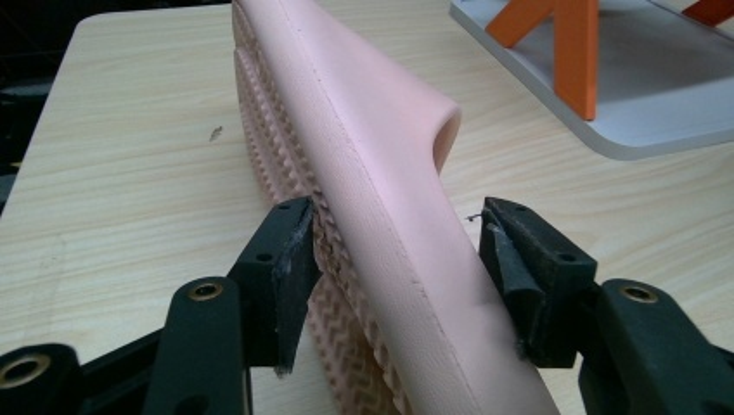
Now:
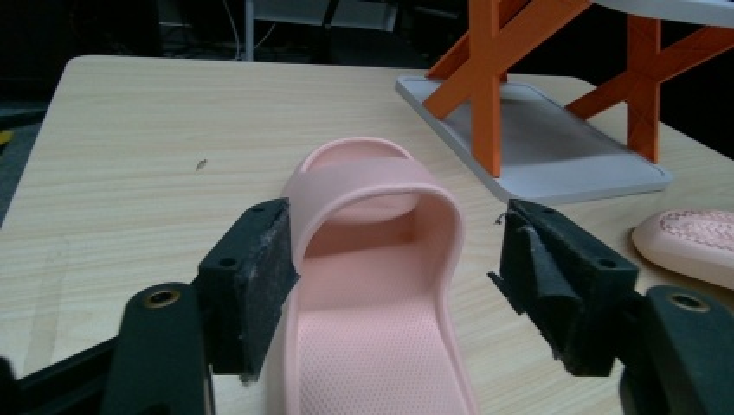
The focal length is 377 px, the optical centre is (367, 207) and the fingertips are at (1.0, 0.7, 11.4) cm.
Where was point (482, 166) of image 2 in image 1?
[568, 107]
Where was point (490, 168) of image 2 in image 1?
[581, 108]
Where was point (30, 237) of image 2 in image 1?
[25, 239]
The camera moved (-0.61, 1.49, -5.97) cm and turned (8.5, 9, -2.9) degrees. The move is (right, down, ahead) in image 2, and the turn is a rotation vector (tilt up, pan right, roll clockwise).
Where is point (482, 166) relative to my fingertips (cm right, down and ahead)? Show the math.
Same point in image 1: (568, 107)
Lens distortion: small, but the parallax is too slight for a reliable depth
Estimated depth: about 35.1 cm
Right of the camera = (x - centre x) * depth / focal length = (482 - 367) * 35.1 / 377 = 10.7 cm
Down from the camera = (y - centre y) * depth / focal length = (166 - 207) * 35.1 / 377 = -3.8 cm
From the fingertips = (right, down, depth) - fingertips = (10.7, -3.8, 35.1) - (1.0, 0.7, 11.4) = (9.7, -4.5, 23.7) cm
Between the fingers? no
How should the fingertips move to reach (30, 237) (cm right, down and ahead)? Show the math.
Same point in image 1: (25, 239)
Lens distortion: small
Without the rotation = (25, 239) rotated by (-8.5, -9, 2.9) degrees = (-116, 285)
Disparity in x = -116 - 30 = -146 px
Pixels from centre = -116 - 367 = -483 px
Depth = (focal length * move right - pixels from centre * move ahead) / disparity = (377 * (-0.61) - (-483) * (-5.97)) / (-146) = (-229.97 - 2883.51) / (-146) = -3113.48 / (-146) = 21.3 cm
Right of the camera: about -19.2 cm
Down from the camera: about 1.7 cm
From the fingertips = (right, down, depth) - fingertips = (-19.2, 1.7, 21.3) - (1.0, 0.7, 11.4) = (-20.2, 1.0, 9.9) cm
Between the fingers? no
